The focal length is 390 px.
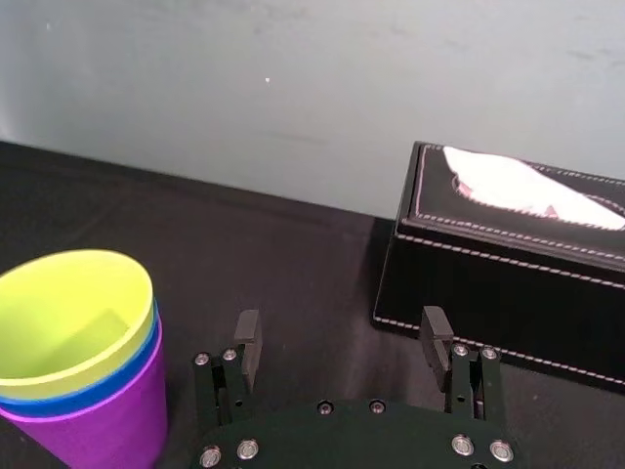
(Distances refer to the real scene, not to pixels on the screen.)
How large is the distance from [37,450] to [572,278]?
0.978ft

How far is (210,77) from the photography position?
2.050ft

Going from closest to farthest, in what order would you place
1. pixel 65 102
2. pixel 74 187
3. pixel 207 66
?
1. pixel 74 187
2. pixel 207 66
3. pixel 65 102

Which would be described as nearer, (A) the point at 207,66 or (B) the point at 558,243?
(B) the point at 558,243

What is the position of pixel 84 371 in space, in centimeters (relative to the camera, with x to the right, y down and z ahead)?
(-7.5, 4.2, 12.3)

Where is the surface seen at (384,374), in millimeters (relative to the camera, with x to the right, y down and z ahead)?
(44, 87, 249)

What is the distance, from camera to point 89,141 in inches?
30.25

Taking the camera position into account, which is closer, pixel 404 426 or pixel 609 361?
pixel 404 426

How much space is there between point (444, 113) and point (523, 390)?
0.42m

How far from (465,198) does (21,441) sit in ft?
0.94

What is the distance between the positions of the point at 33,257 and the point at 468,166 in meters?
0.34

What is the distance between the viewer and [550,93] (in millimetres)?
509

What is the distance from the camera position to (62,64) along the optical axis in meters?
0.68

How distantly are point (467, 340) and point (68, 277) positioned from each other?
23.6 centimetres

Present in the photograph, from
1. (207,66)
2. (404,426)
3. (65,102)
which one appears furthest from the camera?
(65,102)

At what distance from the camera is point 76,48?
0.66 m

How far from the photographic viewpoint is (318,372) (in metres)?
0.25

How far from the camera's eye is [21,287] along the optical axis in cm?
15.5

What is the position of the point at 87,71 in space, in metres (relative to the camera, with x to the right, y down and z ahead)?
(-0.408, -0.301, 0.679)

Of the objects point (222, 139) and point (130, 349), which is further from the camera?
point (222, 139)

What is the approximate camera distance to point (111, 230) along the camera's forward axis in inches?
13.50

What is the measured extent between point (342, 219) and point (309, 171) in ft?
1.01

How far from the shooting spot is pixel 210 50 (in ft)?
1.96
